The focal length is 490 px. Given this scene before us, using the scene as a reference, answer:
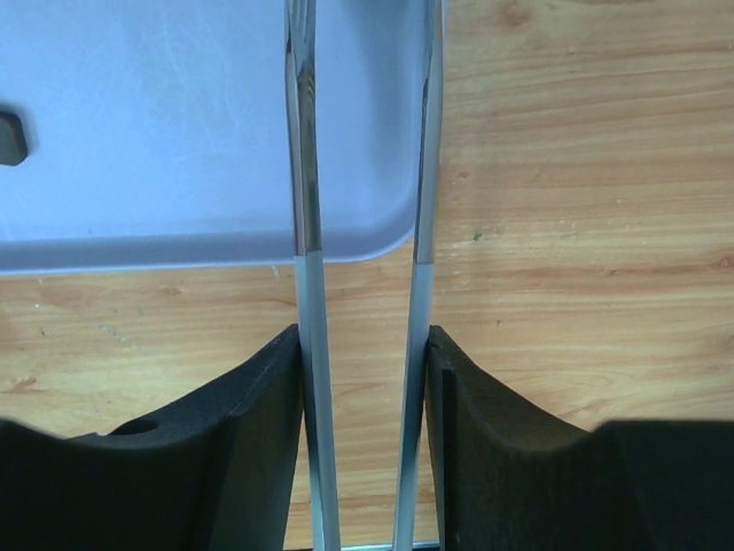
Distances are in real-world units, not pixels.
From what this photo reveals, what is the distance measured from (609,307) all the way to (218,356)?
201 mm

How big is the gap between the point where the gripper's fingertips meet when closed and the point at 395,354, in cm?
11.3

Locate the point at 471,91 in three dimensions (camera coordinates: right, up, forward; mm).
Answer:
(39, 67, 179)

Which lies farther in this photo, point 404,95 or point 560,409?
point 560,409

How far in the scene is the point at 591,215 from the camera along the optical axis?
211mm

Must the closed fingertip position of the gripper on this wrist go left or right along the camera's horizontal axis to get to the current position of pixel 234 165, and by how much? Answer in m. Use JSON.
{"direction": "left", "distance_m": 0.051}

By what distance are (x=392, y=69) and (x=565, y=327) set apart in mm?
158

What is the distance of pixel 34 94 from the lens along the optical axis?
0.573ft

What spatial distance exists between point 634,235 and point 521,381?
0.102 meters

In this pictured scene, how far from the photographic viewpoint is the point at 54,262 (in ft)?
0.683

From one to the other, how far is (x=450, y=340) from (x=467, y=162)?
3.70 inches

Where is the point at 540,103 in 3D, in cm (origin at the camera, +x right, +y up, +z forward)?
(6.5, 6.4, 18.2)

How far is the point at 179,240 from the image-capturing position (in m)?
0.210

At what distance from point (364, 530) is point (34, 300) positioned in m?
0.274

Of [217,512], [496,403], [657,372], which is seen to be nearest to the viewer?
[217,512]

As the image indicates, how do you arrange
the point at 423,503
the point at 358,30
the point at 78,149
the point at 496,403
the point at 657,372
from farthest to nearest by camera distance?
the point at 423,503, the point at 657,372, the point at 78,149, the point at 358,30, the point at 496,403

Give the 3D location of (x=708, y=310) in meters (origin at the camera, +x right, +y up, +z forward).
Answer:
(0.176, -0.018, 0.245)

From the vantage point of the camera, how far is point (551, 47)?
0.169 metres

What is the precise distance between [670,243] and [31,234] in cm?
27.9

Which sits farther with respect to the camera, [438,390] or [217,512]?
[438,390]

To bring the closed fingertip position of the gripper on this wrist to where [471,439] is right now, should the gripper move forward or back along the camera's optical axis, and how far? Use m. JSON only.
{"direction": "back", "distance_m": 0.079}

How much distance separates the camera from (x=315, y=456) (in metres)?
0.121

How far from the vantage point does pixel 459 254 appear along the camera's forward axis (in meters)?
0.222

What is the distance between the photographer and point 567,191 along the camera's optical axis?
203 mm

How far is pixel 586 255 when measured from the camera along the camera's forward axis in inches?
8.81

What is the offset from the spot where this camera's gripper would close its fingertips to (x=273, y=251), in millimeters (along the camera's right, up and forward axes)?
(-39, 29, 60)

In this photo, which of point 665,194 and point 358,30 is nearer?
point 358,30
